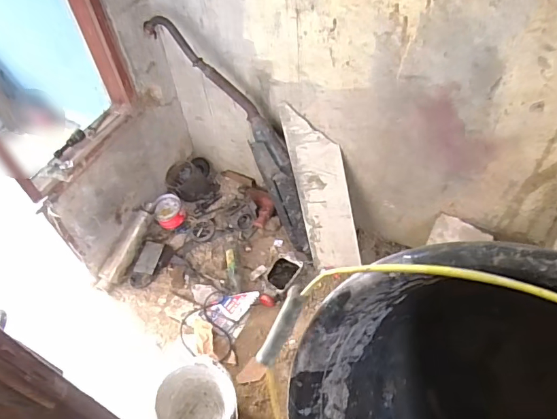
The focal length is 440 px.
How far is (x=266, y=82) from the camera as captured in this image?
4.846 feet

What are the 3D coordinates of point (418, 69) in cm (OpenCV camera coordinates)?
(37.0, -37.0, 116.9)

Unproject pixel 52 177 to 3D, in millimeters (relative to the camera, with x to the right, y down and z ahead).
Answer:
(-707, -100, 1350)

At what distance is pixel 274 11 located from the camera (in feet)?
4.126

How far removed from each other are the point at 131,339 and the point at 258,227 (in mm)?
779

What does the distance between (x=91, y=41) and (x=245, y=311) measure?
3.387ft

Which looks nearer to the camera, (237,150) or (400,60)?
(400,60)

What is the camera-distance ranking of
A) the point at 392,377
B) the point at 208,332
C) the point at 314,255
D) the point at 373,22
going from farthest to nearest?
the point at 314,255 > the point at 208,332 > the point at 373,22 > the point at 392,377

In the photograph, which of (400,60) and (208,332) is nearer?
(400,60)

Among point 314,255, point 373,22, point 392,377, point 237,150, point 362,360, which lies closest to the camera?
point 362,360

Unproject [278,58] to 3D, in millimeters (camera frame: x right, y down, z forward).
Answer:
(-1, -473, 1376)

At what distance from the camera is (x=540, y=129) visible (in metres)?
1.138

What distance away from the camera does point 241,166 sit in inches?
76.06

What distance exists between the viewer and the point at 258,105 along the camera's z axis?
1.562 metres

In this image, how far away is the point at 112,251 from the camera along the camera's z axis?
173.0 cm

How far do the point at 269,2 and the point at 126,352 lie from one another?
1556 mm

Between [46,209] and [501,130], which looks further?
[46,209]

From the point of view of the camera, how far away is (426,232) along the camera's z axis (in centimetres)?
159.5

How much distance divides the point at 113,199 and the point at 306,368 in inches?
57.63

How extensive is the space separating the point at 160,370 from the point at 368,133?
1.425 m

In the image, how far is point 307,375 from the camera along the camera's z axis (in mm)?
340

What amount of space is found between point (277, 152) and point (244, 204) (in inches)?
14.70

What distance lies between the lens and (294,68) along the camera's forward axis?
4.512 ft
